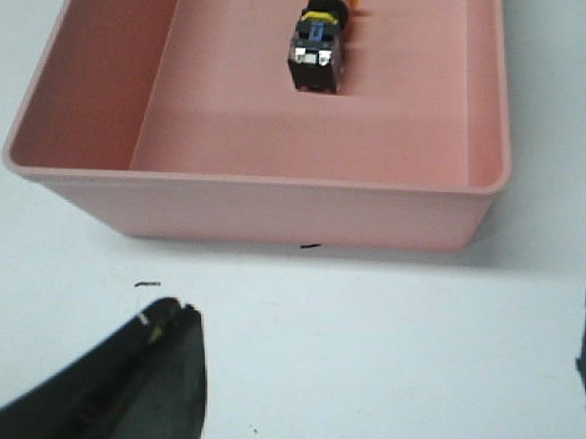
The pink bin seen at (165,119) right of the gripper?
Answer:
no
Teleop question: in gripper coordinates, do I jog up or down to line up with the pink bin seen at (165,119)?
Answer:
Shift down.
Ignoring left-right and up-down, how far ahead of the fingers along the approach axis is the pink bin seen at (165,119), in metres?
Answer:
I'd say 0.30 m.
